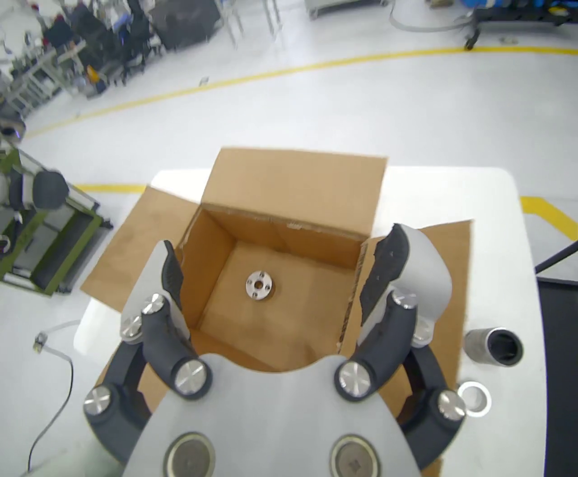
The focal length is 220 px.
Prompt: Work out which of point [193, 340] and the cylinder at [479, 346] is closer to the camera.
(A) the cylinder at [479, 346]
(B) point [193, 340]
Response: A

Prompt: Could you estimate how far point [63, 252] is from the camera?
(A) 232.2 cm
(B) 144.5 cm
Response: B

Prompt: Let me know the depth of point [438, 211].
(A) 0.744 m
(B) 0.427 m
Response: B

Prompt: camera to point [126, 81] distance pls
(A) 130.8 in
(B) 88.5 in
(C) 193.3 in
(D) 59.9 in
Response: A

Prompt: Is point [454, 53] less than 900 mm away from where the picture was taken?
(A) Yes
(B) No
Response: B

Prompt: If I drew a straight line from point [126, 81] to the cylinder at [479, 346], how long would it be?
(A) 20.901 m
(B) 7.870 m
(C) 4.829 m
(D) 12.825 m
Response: C

